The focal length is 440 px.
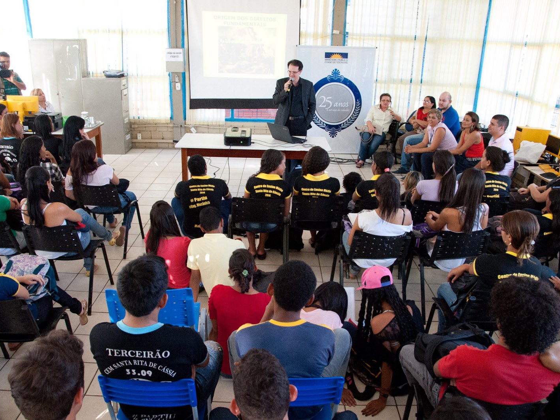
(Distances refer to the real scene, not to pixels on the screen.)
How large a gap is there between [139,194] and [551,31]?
576 cm

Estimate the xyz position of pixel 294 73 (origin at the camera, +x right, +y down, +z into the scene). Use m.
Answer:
(0.18, -1.71, 5.50)

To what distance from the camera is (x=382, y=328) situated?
2323 millimetres

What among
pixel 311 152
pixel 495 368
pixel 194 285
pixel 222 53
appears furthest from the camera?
pixel 222 53

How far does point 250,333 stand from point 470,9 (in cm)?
755

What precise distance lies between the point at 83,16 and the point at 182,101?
80.9 inches

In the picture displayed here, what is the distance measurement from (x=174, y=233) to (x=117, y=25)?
571cm

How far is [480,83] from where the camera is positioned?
7695 millimetres

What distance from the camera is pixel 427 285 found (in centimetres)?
385

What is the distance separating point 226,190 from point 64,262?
5.34ft

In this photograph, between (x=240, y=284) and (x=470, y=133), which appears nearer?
(x=240, y=284)

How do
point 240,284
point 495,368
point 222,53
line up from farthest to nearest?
point 222,53
point 240,284
point 495,368

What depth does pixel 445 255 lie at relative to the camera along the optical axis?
3194 millimetres

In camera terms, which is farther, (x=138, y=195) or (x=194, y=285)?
(x=138, y=195)

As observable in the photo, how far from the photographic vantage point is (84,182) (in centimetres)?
394

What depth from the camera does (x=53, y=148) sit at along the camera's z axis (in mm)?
4950

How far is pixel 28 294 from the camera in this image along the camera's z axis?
2436 mm

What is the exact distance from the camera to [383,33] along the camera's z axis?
7.49 metres

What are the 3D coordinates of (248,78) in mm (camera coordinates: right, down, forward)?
(-502, -2113, 7049)

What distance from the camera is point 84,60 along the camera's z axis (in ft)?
23.6

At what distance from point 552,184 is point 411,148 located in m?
2.10

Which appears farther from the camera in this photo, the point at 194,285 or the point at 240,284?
the point at 194,285

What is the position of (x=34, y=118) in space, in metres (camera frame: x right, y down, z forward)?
(-3.11, -1.16, 5.50)
